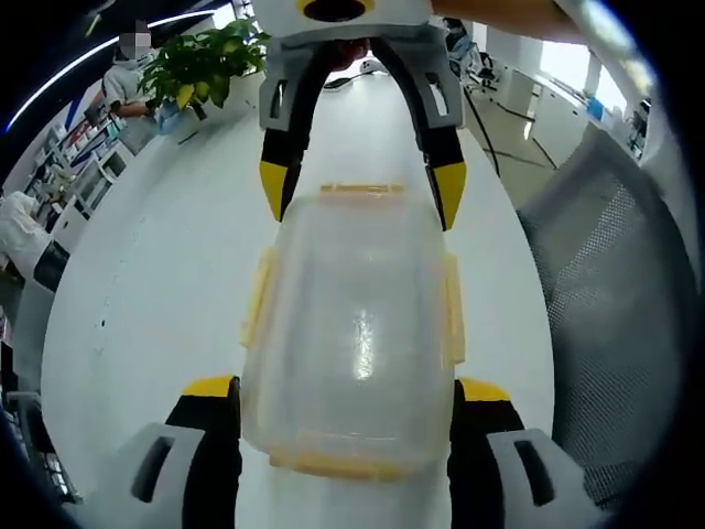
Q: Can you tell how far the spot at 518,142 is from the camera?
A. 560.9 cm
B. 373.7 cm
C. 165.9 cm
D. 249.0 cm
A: C
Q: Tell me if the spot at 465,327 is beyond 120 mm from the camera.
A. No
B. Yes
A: B
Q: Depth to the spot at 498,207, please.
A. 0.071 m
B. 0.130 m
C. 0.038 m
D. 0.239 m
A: D
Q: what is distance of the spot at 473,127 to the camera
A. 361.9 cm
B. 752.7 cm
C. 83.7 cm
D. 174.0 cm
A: D
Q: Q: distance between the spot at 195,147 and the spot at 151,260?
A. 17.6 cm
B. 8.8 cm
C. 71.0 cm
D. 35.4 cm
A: D
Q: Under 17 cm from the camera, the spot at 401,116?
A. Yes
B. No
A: B
